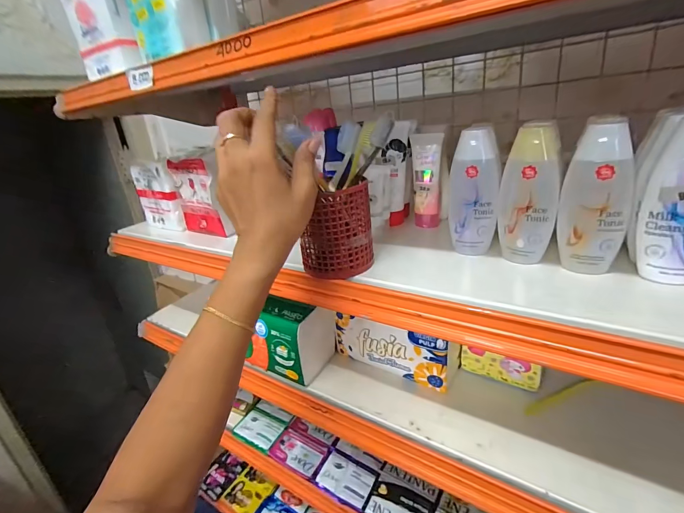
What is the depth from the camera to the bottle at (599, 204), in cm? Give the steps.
Opposite edges: (610, 115), (583, 274)
Actual size across the line of sight: about 14.5 cm
Size in pixels = sqrt((610 - 583)^2 + (274 - 115)^2) = 161 px
Focal length: about 330 px
Depth = focal length * actual size / size in pixels = 330 * 14.5 / 161 = 29.7 cm
